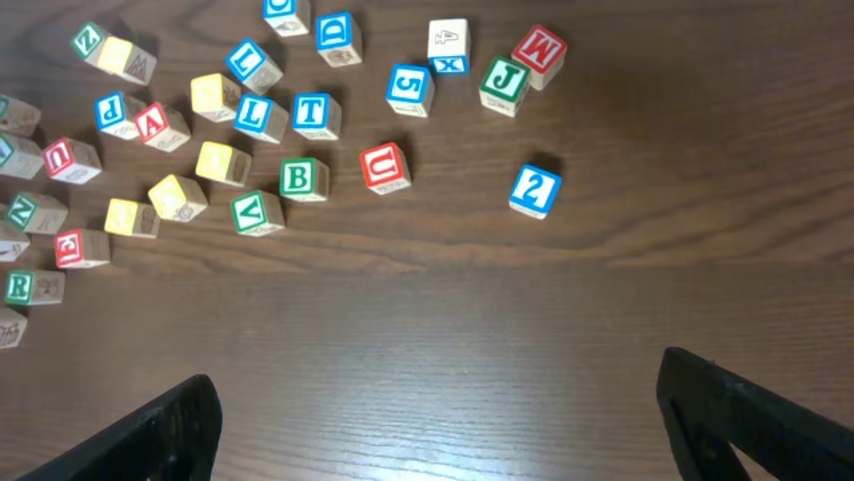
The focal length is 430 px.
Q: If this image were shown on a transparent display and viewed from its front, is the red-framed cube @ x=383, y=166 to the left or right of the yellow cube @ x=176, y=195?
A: right
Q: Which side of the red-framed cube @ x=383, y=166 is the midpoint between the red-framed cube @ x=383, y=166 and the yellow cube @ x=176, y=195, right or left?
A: left
